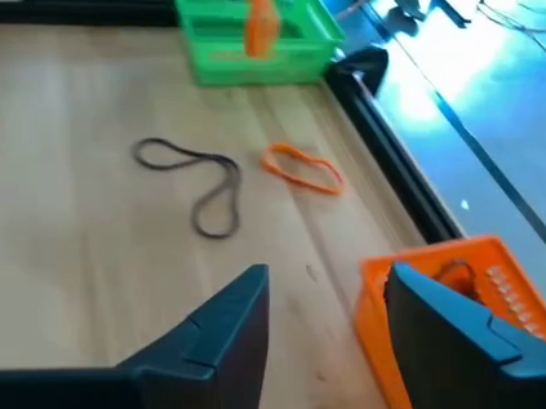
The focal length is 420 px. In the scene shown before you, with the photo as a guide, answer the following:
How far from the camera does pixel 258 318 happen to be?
3.26 inches

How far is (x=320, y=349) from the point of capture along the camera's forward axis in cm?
26.6

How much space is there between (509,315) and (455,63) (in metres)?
2.423

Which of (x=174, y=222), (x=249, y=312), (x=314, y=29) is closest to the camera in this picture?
(x=249, y=312)

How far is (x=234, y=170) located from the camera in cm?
34.5

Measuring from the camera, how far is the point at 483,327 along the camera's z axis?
6.8 cm

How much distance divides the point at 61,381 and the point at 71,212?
28.6 cm

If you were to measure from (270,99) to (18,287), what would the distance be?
264 mm

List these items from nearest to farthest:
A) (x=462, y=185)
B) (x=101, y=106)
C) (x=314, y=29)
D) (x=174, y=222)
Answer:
(x=174, y=222) → (x=101, y=106) → (x=314, y=29) → (x=462, y=185)

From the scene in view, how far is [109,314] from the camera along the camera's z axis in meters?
0.255

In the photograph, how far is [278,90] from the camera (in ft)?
1.388

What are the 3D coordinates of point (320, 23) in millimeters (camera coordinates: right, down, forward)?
(50, -188, 433)

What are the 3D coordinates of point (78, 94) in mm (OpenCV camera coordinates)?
(-165, -93, 364)

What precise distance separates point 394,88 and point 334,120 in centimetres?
182.2

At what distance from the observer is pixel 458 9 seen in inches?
110.05

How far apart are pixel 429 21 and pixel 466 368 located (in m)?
2.975

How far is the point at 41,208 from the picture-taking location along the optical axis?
0.290 meters

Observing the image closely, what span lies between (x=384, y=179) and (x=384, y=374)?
180 millimetres

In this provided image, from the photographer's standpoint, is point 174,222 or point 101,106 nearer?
point 174,222

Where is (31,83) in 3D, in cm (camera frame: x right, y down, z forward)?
(-20.3, -10.2, 36.2)

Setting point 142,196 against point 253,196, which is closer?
point 142,196

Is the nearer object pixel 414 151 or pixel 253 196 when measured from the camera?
pixel 253 196

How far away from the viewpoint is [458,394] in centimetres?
6.6
